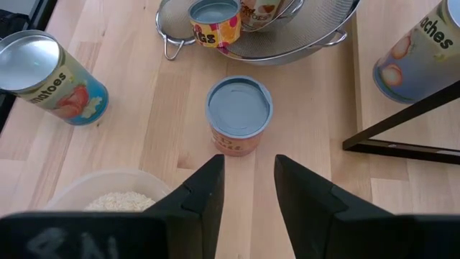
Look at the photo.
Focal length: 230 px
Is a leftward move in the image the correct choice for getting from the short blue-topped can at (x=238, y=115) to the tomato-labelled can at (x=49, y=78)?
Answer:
Yes
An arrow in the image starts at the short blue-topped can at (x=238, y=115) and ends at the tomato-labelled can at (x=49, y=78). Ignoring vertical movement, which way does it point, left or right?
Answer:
Left
